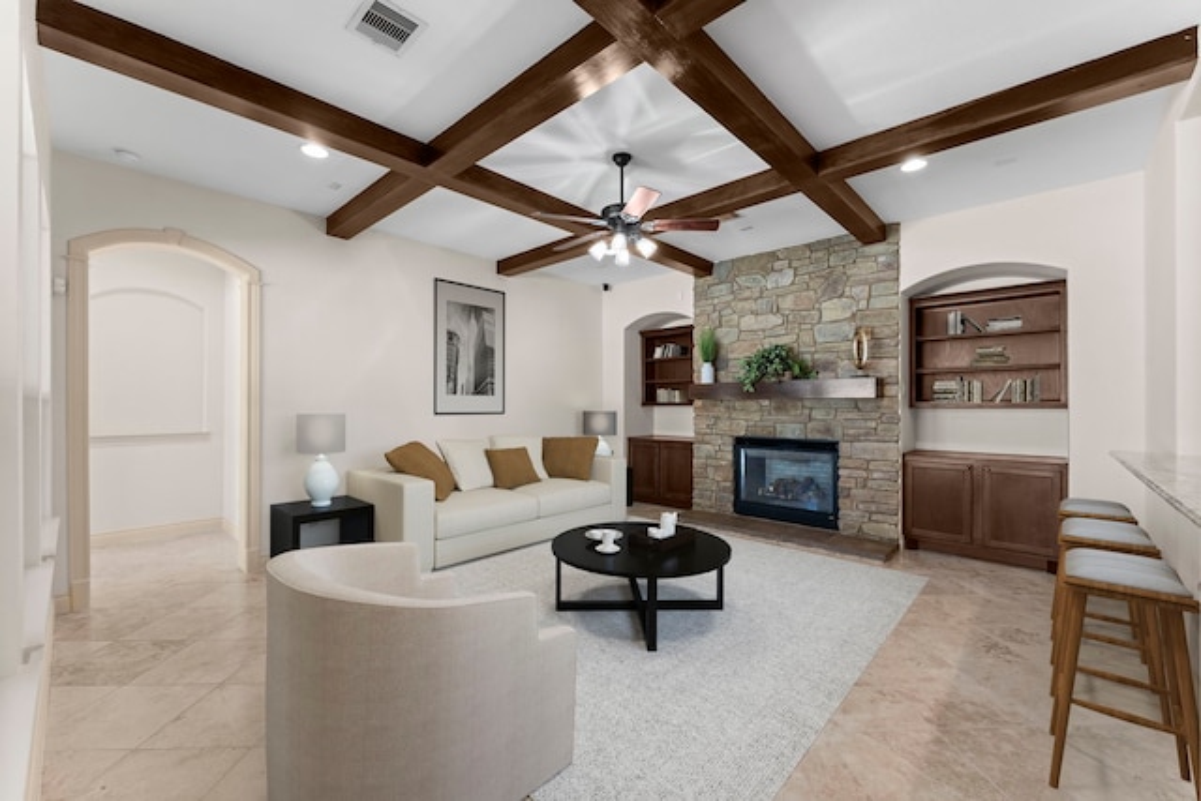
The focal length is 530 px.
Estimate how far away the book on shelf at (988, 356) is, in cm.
454.7
